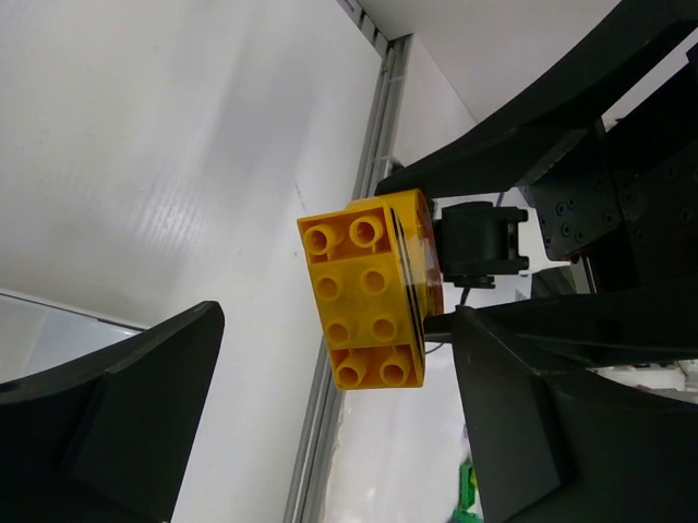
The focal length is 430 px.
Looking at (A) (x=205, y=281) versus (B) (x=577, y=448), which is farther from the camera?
(A) (x=205, y=281)

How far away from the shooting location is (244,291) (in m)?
0.35

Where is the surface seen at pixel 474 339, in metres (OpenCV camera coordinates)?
(0.035, 0.021, 0.119)

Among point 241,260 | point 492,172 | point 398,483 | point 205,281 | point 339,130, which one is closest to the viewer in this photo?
point 492,172

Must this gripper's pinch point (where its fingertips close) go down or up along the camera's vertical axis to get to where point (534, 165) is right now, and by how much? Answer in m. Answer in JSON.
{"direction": "up", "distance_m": 0.060}

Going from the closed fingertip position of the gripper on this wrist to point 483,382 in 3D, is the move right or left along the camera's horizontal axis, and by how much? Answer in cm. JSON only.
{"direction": "right", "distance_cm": 4.1}

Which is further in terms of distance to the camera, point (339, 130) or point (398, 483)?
point (398, 483)

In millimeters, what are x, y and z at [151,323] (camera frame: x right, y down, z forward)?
(-135, 39, 289)

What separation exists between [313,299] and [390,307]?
11.16 inches

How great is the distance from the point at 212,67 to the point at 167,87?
4.7cm

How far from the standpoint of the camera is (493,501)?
10.4 centimetres

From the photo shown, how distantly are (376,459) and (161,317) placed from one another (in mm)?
310

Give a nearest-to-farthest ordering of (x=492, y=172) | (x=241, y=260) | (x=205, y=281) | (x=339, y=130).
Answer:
(x=492, y=172) < (x=205, y=281) < (x=241, y=260) < (x=339, y=130)

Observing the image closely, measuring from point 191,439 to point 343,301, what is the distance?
0.06 metres

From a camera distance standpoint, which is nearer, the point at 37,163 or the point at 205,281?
the point at 37,163

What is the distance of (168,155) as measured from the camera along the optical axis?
0.991 feet

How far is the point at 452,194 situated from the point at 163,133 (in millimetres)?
214

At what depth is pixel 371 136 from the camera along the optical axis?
505 millimetres

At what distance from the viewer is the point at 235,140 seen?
348 mm

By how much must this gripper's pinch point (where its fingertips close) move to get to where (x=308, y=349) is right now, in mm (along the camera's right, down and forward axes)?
(-33, 64, 261)

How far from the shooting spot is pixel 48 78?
0.24 m

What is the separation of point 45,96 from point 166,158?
0.08 metres

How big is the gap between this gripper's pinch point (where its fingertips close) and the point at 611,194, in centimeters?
11.1

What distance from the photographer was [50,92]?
0.808 feet

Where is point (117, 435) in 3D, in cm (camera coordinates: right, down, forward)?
(-4.7, 3.5, 8.6)

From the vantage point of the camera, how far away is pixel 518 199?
2.319 ft

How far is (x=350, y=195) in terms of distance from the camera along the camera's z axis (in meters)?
0.47
